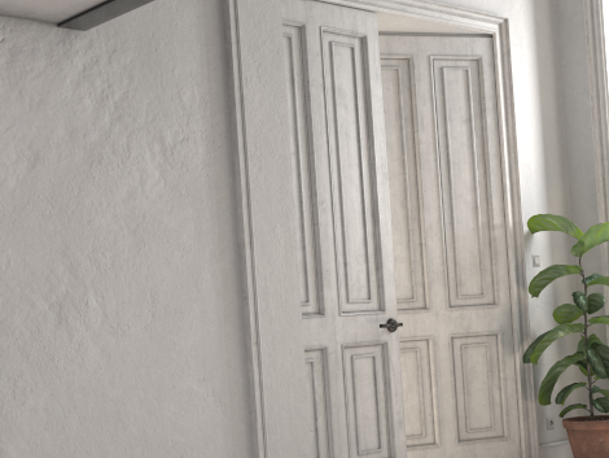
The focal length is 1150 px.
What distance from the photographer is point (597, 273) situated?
7809 millimetres

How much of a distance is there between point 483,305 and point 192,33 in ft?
8.95

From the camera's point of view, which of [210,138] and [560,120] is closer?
[210,138]

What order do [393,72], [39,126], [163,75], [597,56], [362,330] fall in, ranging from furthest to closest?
[597,56] > [393,72] > [362,330] > [163,75] > [39,126]

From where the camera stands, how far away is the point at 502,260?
7451 mm

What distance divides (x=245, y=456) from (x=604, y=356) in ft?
8.47

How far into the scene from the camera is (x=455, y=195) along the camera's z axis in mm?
7412

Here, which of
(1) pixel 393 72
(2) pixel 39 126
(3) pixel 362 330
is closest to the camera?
(2) pixel 39 126

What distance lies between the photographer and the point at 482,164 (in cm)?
750

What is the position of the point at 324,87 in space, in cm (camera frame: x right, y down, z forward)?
(11, -78, 649)

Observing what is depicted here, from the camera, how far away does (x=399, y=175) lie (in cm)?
729

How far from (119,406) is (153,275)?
0.66 m

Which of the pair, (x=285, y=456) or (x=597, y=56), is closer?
(x=285, y=456)

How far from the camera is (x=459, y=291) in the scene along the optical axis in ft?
24.1

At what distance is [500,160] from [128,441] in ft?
11.0

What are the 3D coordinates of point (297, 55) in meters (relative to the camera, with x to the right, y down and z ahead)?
(-0.04, -0.95, 6.40)

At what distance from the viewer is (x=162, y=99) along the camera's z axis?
5681mm

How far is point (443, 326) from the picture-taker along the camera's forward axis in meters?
7.26

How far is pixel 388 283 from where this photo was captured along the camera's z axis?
668 cm

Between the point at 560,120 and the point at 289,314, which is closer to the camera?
the point at 289,314

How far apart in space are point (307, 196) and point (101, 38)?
1.49 meters

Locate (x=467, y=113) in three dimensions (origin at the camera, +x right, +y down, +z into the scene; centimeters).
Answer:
(104, -74, 750)

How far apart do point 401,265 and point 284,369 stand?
4.86ft
